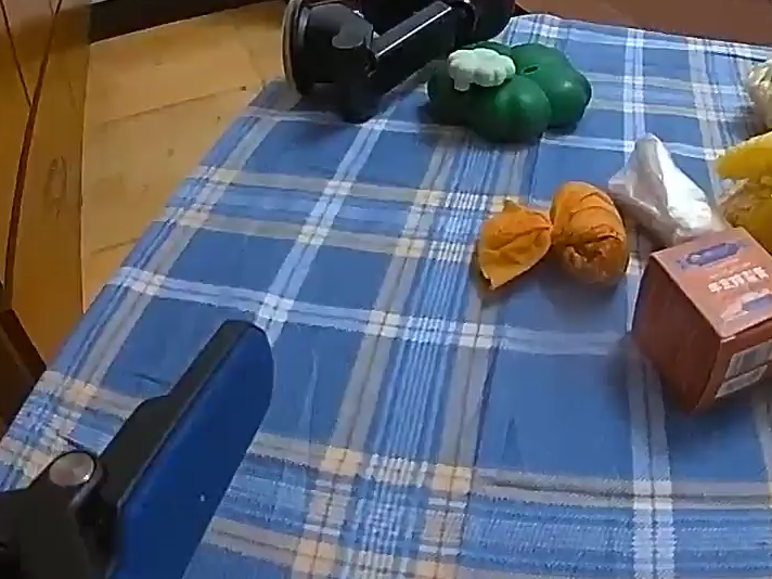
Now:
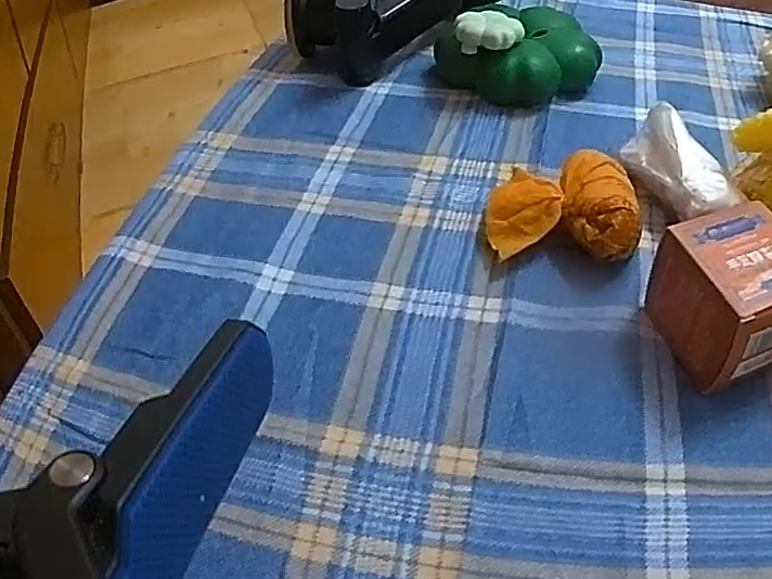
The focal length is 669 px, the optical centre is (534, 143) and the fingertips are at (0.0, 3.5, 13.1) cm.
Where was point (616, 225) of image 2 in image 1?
[603, 253]
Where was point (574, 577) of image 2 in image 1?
out of view
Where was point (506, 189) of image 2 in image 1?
[498, 220]
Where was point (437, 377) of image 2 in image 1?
[432, 400]
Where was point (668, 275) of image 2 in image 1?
[653, 300]
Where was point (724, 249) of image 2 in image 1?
[707, 274]
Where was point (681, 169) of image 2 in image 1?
[667, 199]
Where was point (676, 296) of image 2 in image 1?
[661, 320]
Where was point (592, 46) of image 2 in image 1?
[581, 81]
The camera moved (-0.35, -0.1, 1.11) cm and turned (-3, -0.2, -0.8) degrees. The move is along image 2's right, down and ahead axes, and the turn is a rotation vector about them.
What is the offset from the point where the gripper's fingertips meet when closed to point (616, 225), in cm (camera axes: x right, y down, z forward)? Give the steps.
Match in image 1: (603, 253)
Lens distortion: small
Without the rotation = (603, 253) rotated by (3, 0.2, 0.8) degrees = (604, 218)
Shift in x = 604 - 616 = -12 px
Pixels from centre = 604 - 534 = 70 px
Depth = (focal length * move right - pixels from centre * move ahead) / shift = (669 * (-0.35) - 70 * 1.11) / (-12) = (-234.15 - 77.7) / (-12) = -311.85 / (-12) = 26.0 cm
Right of the camera = (x - centre x) * depth / focal length = (616 - 534) * 26.0 / 669 = 3.2 cm
Down from the camera = (y - centre y) * depth / focal length = (225 - 143) * 26.0 / 669 = 3.2 cm
From the fingertips = (right, down, depth) - fingertips = (3.2, 3.2, 26.0) - (0.0, 3.5, 13.1) = (3.2, -0.3, 12.9) cm
Would the fingertips close on that exact spot? no
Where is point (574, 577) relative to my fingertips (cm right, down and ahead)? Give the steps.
Match in image 1: out of view, so can't triangulate
Estimated depth ≈ 16.3 cm
Right of the camera ≈ 1.1 cm
Down from the camera ≈ 12.5 cm
From the fingertips = (right, down, depth) - fingertips = (1.1, 12.5, 16.3) - (0.0, 3.5, 13.1) = (1.1, 9.0, 3.2) cm
Would the fingertips close on that exact spot? no
